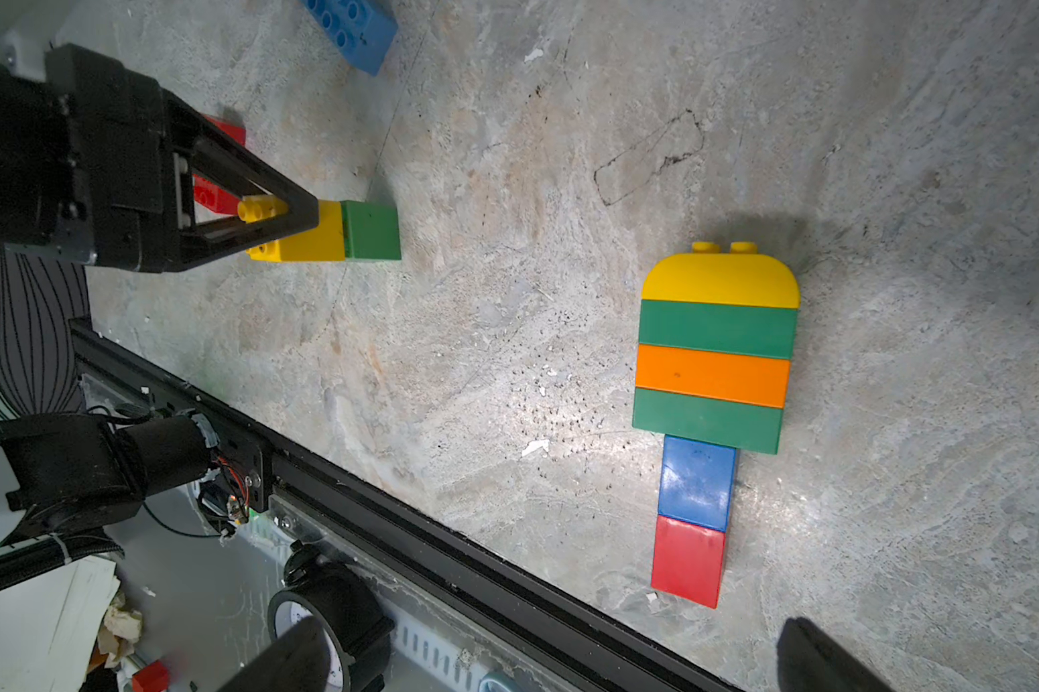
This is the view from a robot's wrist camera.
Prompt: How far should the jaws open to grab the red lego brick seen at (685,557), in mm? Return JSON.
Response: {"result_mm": 32}

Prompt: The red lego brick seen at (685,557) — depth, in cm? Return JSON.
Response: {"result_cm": 21.9}

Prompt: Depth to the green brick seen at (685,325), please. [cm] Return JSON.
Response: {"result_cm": 20.0}

